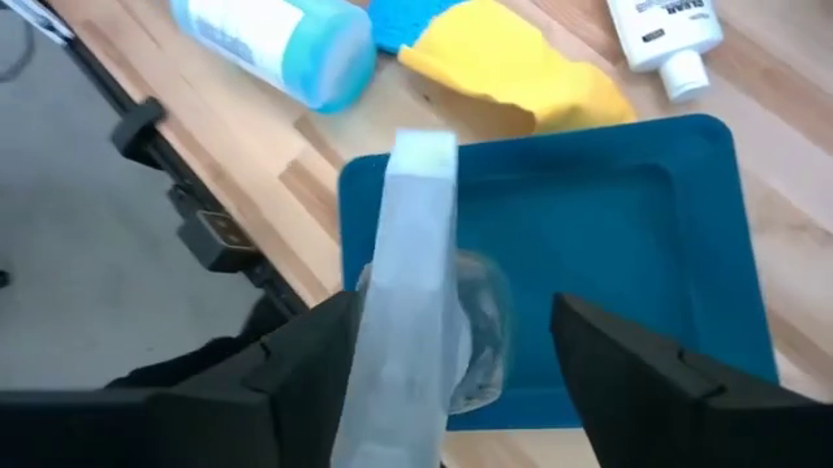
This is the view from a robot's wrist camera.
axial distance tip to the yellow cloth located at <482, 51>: 0.274 m
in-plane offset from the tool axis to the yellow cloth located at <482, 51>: right: 0.042 m, up: 0.076 m
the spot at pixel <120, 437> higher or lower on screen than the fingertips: lower
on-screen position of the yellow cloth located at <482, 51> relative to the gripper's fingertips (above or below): above
